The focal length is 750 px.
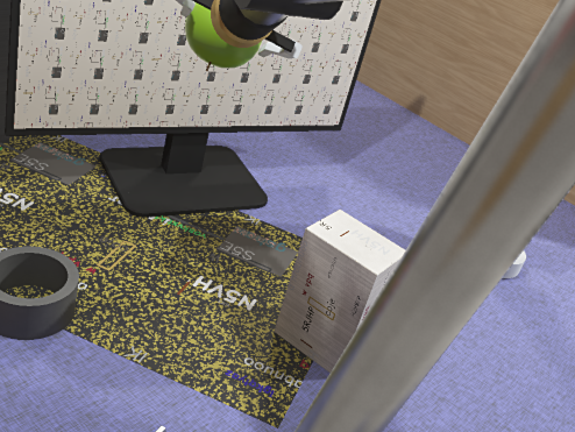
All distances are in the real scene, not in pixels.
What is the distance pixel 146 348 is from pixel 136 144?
1.457 ft

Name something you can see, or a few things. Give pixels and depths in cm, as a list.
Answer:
- box (334,285): 81.9 cm

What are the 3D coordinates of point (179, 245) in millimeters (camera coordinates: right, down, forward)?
(-142, 38, 1000)

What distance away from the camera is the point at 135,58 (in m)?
0.972

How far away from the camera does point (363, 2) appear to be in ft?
3.530

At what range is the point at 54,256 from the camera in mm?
850

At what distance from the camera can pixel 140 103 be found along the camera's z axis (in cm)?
101.4

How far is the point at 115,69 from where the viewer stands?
0.969 meters

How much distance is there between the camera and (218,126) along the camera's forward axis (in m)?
1.094

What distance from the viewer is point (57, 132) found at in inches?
38.87

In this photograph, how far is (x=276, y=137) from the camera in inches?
51.91

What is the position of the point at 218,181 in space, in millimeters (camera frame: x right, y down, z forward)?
(-104, -53, 1135)

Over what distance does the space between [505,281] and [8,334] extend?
697 millimetres
